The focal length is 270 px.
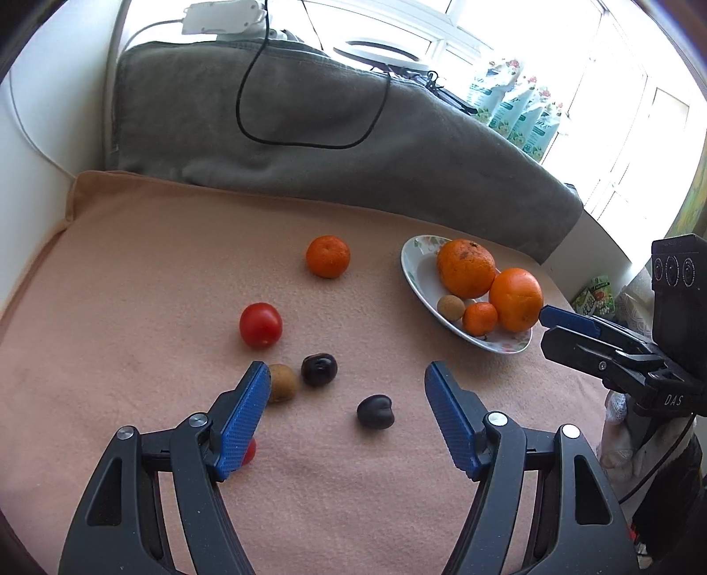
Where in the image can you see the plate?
[418, 274]

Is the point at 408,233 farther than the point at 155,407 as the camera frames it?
Yes

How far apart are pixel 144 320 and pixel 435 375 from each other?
0.643 ft

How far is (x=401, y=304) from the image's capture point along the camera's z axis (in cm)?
26.5

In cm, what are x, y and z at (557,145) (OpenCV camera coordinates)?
(54.1, -38.2, 46.6)

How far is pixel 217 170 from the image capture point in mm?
277

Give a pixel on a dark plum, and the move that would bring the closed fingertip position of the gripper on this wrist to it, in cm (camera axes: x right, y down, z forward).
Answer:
(374,412), offset (1.6, 3.8, 2.6)

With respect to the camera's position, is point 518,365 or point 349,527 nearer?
point 349,527

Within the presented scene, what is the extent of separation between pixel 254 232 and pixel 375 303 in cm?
14.5

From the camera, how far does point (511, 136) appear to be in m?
0.470

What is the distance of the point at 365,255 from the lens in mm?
302

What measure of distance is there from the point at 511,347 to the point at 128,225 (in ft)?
1.367

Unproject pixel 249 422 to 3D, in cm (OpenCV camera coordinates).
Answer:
(-3.6, 4.6, 8.5)

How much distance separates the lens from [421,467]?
149 mm

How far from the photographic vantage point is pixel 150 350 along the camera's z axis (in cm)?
14.7

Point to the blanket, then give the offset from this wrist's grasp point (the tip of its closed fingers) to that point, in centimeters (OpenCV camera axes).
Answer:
[133, 266], offset (-19.3, -5.9, 5.6)

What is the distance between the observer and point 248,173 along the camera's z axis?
0.284m

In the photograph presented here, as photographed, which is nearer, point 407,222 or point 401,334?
point 401,334

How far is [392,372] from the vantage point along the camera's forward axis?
0.672ft

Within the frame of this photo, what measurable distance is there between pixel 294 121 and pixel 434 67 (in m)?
0.475
